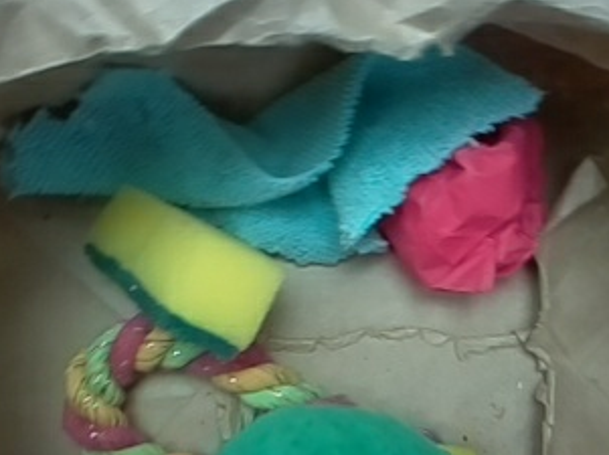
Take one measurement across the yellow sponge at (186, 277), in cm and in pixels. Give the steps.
True span ≈ 5.6 cm
Endpoints: (93, 227), (262, 318)
Span in the image = √((262 − 93)² + (318 − 227)²) = 192 px
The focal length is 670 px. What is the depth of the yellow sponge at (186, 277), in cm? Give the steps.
Distance = focal length × true span ÷ span in the image = 670 × 5.6 ÷ 192 = 19.5 cm
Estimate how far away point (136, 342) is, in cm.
21.1
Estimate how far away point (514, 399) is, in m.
0.232
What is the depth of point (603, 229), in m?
0.222
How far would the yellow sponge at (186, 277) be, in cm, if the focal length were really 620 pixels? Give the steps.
Distance = focal length × true span ÷ span in the image = 620 × 5.6 ÷ 192 = 18.1 cm
